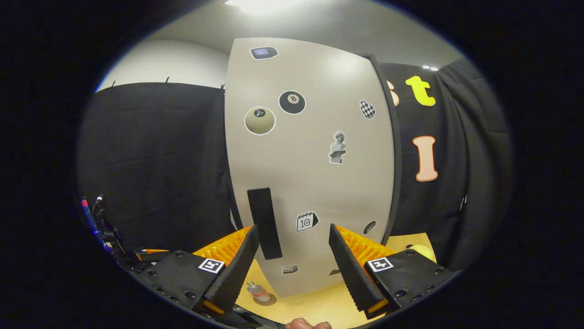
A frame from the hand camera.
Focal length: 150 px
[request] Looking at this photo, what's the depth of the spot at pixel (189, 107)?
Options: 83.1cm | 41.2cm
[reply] 83.1cm
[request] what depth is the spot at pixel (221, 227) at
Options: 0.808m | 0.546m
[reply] 0.808m
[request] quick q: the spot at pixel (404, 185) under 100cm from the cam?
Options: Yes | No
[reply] Yes
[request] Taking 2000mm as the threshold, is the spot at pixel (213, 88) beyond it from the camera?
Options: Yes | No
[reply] No
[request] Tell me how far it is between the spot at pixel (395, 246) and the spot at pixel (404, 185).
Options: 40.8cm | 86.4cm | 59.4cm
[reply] 40.8cm
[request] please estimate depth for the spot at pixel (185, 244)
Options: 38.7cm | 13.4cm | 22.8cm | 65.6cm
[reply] 65.6cm
